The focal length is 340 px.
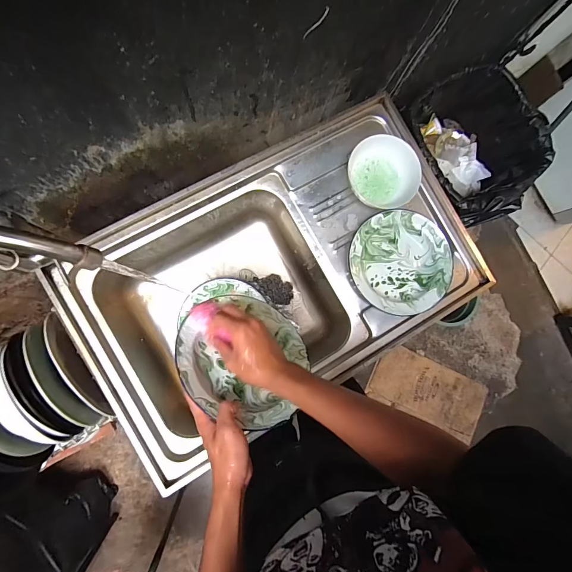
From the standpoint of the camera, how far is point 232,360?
470 millimetres

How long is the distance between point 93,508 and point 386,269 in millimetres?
1224

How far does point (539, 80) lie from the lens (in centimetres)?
100.2

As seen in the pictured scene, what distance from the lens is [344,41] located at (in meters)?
0.565

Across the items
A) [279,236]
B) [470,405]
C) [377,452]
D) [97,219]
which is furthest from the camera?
[470,405]

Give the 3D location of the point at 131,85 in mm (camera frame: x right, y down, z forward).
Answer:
(-193, -249, 420)

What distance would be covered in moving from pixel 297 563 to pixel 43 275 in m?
0.588

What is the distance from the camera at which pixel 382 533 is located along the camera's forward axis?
29.3 cm

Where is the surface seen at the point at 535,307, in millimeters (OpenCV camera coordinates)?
(1153, 98, 1560)

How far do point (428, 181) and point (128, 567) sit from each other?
1.616 m

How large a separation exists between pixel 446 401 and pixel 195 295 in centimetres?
124.0

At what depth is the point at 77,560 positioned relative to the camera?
1007 mm

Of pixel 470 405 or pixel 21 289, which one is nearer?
pixel 21 289

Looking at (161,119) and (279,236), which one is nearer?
(161,119)

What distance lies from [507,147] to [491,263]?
26.61 inches

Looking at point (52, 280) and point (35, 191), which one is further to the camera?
point (52, 280)

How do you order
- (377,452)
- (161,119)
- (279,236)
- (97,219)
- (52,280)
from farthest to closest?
(279,236) > (97,219) > (52,280) > (161,119) > (377,452)

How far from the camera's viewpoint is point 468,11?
675mm

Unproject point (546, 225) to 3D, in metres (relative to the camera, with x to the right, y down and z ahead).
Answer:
(1.184, -0.277, 1.536)

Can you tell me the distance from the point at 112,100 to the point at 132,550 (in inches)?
59.51

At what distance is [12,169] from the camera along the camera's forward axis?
0.447 metres

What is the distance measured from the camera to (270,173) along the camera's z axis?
2.256 feet

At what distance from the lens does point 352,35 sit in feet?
1.836
